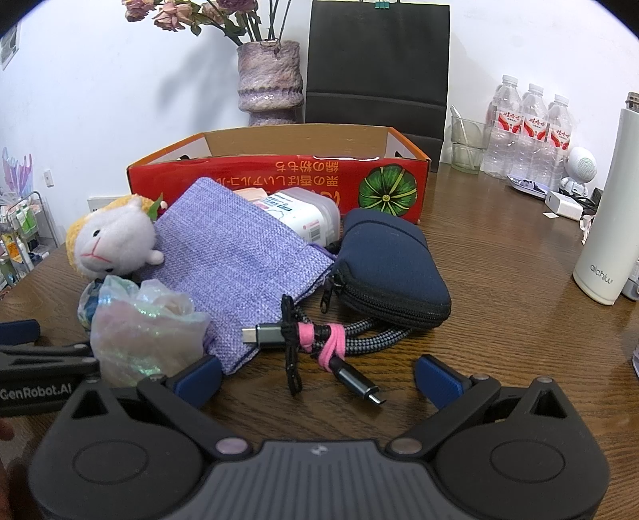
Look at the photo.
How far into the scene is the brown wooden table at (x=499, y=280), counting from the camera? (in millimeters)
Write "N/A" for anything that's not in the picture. Roughly 221 millimeters from the viewpoint.
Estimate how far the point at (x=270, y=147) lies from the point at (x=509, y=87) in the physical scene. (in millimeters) About 482 millimeters apart.
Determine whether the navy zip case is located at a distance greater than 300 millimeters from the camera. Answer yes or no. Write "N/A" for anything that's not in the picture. no
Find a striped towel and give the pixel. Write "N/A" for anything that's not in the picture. N/A
